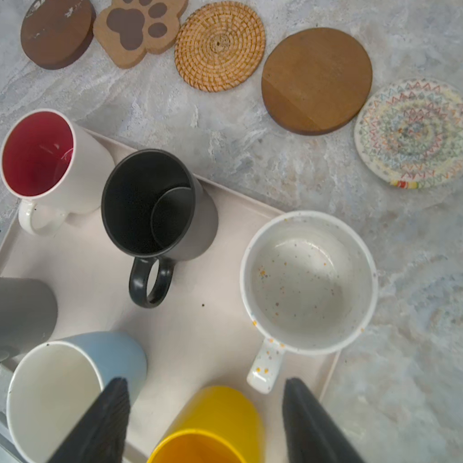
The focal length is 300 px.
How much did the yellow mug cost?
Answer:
Can't tell from the photo.
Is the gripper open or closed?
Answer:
Open.
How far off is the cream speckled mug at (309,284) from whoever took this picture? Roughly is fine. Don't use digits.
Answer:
Twenty-eight centimetres
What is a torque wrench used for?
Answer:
It tightens a nut or bolt to a set amount of turning force.
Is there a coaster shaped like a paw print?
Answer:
Yes, there is.
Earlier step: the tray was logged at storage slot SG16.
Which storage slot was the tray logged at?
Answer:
SG16.
